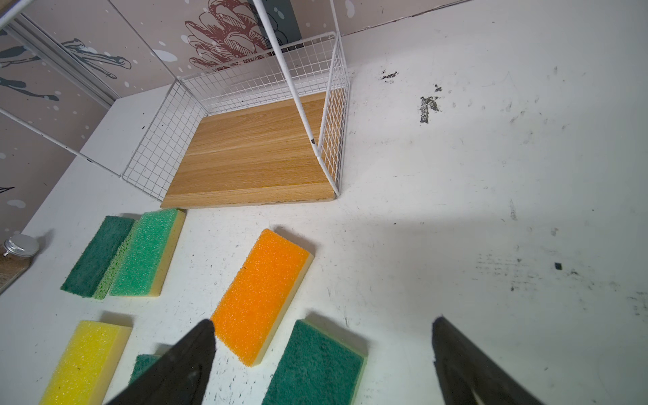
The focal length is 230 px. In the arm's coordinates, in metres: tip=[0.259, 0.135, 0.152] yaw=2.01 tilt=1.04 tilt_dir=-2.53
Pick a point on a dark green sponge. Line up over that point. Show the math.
Dark green sponge: pixel (140, 361)
Spot straight below the gripper: (365, 338)
Error right in the image ≈ -0.247 m
Error up in the image ≈ -0.017 m
Image right, in the arm's axes = (cos(yaw), sin(yaw)) = (cos(2.01), sin(2.01)) = (-0.425, 0.905)
Image up, in the arm's axes = (-sin(yaw), cos(yaw)) = (-0.905, -0.425)
Move = error right · image right + error up · image up = -0.247 · (-0.425, 0.905) + (-0.017) · (-0.905, -0.425) = (0.120, -0.216) m
Goal = tip + move = (0.259, 0.135) + (0.120, -0.216) = (0.379, -0.081) m
Distance to move = √(0.120² + (-0.216)²) = 0.247 m
Already lined up (within 0.02 m)? 0.247 ≥ 0.02, so no
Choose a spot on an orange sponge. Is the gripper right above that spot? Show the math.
Orange sponge: pixel (246, 318)
Spot straight below the gripper: (365, 338)
Error right in the image ≈ -0.120 m
Error up in the image ≈ 0.019 m
Image right, in the arm's axes = (cos(yaw), sin(yaw)) = (cos(2.01), sin(2.01)) = (-0.425, 0.905)
Image up, in the arm's axes = (-sin(yaw), cos(yaw)) = (-0.905, -0.425)
Move = error right · image right + error up · image up = -0.120 · (-0.425, 0.905) + 0.019 · (-0.905, -0.425) = (0.034, -0.117) m
Goal = tip + move = (0.259, 0.135) + (0.034, -0.117) = (0.293, 0.018) m
Distance to move = √(0.034² + (-0.117)²) = 0.122 m
Lined up (within 0.02 m)? 0.122 ≥ 0.02, so no
